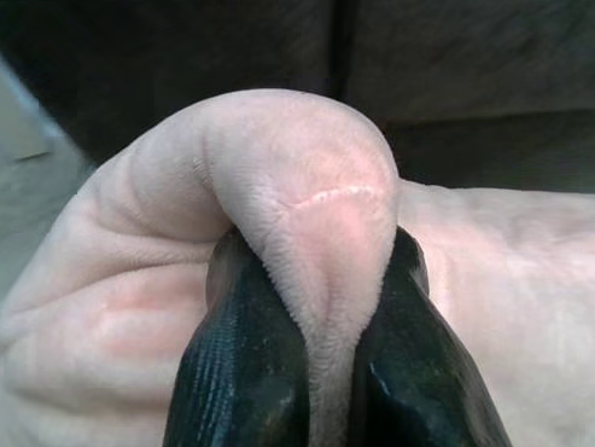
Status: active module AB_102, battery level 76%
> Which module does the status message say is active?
The active module is AB_102.
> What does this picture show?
A close-up of a soft, pale pink plush or fabric item pinched between two black gripper fingers, with a dark surface behind it.
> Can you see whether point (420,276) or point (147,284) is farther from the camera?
point (147,284)
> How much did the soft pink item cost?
I can't tell its price from the photo.
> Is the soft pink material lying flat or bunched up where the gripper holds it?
Bunched up
